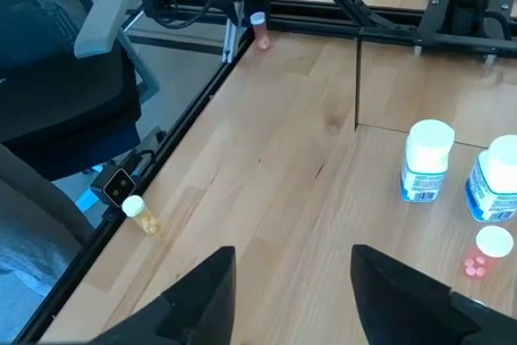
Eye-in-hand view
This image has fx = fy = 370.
If a curtain were drawn across the photo starting from the right edge, would the white blue-labelled bottle located at 430,141 be hidden before the centre is?
Answer:
Yes.
Which side of the small pink bottle located at 493,245 would you tap to send it away from the middle of the picture, left or right?
Answer:
Left.
